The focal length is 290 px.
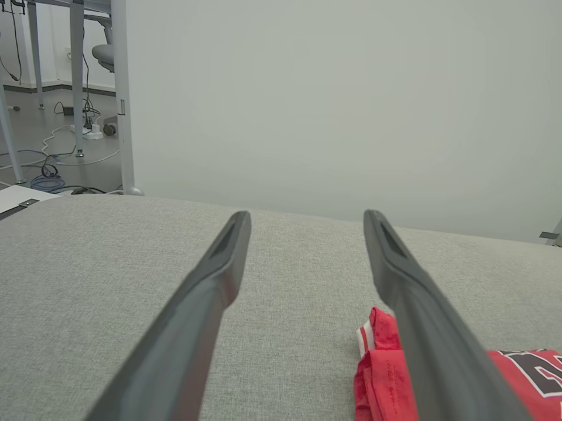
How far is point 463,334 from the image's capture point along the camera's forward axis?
0.199 ft

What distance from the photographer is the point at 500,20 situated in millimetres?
525

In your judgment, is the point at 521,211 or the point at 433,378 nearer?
the point at 433,378

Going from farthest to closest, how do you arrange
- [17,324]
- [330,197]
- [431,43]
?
[330,197] → [431,43] → [17,324]

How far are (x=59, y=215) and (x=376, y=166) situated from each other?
62.3 centimetres

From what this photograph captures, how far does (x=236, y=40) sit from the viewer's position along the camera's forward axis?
1.849 feet

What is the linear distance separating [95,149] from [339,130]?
1477 millimetres

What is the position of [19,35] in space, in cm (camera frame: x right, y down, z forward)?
(-190.7, -127.3, 200.6)

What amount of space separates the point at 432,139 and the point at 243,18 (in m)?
0.493

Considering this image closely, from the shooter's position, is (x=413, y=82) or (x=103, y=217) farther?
(x=413, y=82)

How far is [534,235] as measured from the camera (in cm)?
78.2

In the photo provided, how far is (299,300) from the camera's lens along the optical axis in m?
0.304

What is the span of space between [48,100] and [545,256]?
3.015 metres

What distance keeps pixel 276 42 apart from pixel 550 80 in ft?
2.010

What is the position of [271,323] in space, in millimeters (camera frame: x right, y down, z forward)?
(-9, 107, 274)

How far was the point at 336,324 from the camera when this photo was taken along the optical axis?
282 millimetres

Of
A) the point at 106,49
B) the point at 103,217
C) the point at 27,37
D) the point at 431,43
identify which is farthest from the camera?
the point at 27,37

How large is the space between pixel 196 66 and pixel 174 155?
211 millimetres

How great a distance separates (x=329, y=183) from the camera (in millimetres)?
713

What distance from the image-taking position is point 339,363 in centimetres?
24.7

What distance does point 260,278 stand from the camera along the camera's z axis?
1.066 ft

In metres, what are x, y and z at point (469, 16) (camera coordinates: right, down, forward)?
(0.377, -0.389, 0.525)
